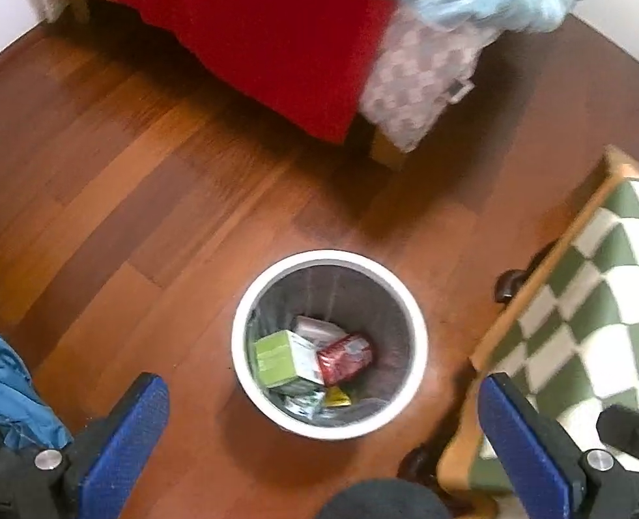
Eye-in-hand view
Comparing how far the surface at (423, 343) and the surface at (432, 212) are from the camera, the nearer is the surface at (423, 343).
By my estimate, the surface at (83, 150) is 88.9 cm from the camera.
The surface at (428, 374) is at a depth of 74.3 cm.
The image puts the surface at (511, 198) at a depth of 97.3 cm.
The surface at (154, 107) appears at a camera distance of 97.3 cm.
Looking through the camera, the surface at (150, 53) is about 107.7 cm away.
